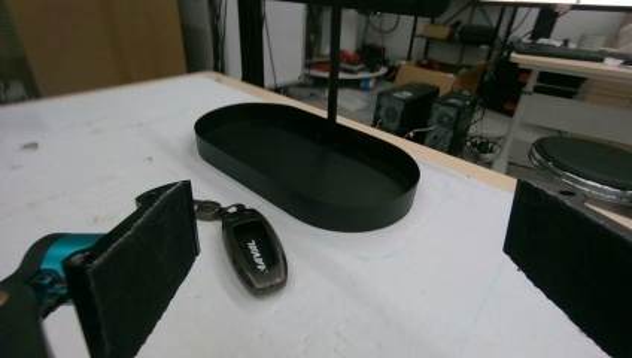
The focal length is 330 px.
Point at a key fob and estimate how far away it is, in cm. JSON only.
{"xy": [255, 251], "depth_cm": 24.7}
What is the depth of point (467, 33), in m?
2.91
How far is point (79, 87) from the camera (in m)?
1.63
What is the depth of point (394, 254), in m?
0.27
